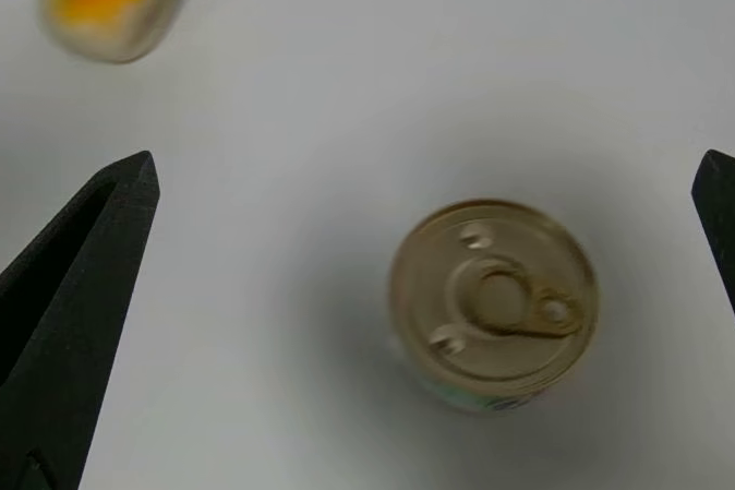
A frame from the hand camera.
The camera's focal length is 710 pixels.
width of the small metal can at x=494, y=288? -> 0.065 m
